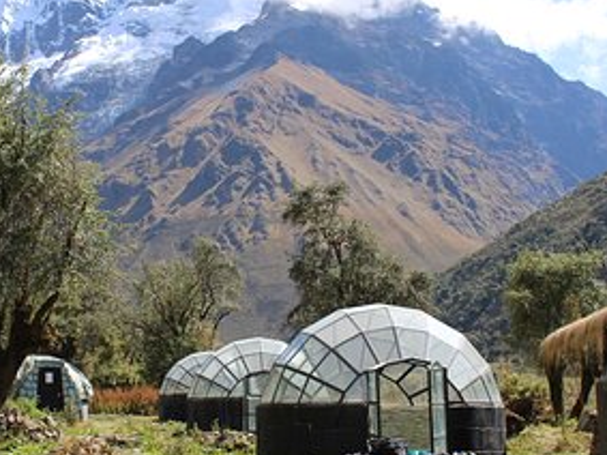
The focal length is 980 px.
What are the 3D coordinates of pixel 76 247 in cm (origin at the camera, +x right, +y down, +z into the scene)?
(-601, 54, 2536)

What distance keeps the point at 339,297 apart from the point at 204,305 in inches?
551

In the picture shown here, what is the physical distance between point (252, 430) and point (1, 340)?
9448 mm

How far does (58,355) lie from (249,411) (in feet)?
87.4

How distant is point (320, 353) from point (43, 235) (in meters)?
8.63

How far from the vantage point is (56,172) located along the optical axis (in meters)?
24.8

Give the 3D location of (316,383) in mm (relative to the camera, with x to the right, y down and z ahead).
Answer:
(247, 3192, 20035)

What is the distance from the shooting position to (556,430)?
27.7 m

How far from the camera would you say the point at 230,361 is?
35.3 m

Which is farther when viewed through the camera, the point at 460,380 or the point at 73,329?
the point at 73,329

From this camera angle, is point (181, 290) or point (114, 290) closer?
point (114, 290)

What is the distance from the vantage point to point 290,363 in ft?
68.0

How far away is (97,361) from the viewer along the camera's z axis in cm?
6201

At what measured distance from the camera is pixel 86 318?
1888 inches

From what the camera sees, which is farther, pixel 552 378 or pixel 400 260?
pixel 400 260

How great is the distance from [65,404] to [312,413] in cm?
2702

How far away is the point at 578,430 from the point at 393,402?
8425 mm

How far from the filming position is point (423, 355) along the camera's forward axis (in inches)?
803

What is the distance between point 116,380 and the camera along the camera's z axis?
198 ft

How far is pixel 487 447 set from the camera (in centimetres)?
2036

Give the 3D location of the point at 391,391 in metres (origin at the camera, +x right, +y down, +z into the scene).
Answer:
(1.80, 3.41, 20.38)

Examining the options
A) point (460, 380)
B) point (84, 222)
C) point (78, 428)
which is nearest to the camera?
point (460, 380)

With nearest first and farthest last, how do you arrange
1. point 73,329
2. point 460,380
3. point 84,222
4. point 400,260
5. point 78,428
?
point 460,380 → point 84,222 → point 78,428 → point 73,329 → point 400,260
